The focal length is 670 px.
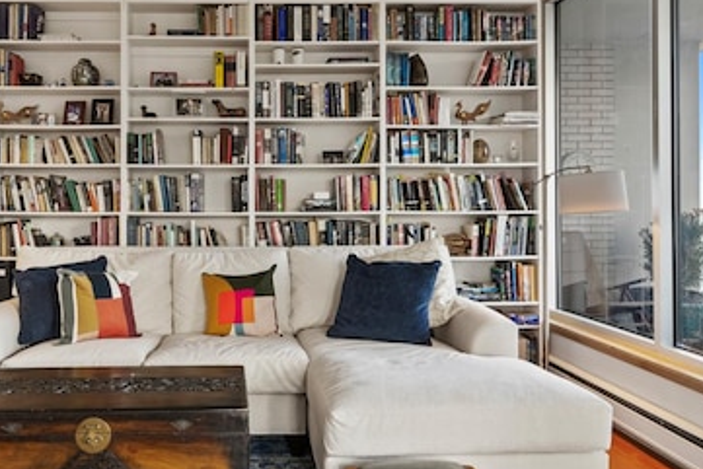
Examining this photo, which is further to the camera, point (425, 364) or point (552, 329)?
point (552, 329)

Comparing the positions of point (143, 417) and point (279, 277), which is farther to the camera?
point (279, 277)

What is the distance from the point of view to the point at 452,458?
2.27 meters

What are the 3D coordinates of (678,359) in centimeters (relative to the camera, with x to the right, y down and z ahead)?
(153, 59, 334)

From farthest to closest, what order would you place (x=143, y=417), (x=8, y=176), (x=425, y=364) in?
(x=8, y=176) → (x=425, y=364) → (x=143, y=417)

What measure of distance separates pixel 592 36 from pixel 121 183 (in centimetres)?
310

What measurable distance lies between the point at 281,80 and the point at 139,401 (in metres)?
2.98

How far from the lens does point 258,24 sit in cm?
440

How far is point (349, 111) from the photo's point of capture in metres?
4.51

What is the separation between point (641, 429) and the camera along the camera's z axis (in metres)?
3.41

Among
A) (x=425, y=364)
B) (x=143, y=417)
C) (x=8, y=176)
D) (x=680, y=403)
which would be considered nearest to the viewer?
(x=143, y=417)

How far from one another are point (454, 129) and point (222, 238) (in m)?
1.74

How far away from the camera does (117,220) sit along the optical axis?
433 centimetres

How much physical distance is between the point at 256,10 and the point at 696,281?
3020 mm

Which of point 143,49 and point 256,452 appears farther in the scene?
point 143,49

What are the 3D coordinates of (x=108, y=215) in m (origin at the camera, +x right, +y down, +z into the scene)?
(-1.63, -0.13, 4.30)

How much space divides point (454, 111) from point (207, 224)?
1.88 meters

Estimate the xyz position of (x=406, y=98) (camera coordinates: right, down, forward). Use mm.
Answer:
(351, -913, 4560)

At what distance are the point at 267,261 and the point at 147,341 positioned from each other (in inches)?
32.3

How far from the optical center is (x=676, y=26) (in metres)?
3.50

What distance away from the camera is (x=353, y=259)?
11.7 ft

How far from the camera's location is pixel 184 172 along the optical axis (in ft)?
14.8

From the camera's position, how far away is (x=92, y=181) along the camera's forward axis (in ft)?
14.6
